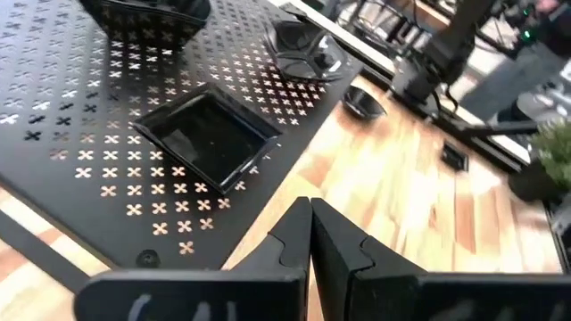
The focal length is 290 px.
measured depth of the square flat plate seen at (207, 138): 0.18 m
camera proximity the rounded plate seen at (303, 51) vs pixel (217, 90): pixel (217, 90)
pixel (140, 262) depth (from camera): 0.13 m
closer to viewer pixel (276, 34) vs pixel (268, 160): pixel (268, 160)
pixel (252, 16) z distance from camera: 0.32 m
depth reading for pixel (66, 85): 0.17 m
